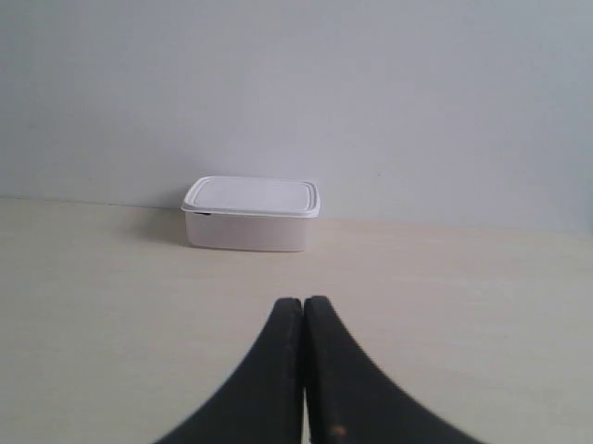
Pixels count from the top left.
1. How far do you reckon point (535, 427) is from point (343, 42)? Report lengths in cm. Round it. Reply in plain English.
Around 50 cm.
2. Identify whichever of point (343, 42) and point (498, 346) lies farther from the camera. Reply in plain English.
The more distant is point (343, 42).
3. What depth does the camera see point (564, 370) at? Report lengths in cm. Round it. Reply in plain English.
I'd say 44 cm.
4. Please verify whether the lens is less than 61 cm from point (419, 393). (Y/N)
Y
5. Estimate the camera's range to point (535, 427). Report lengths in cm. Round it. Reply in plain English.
Maybe 38 cm.
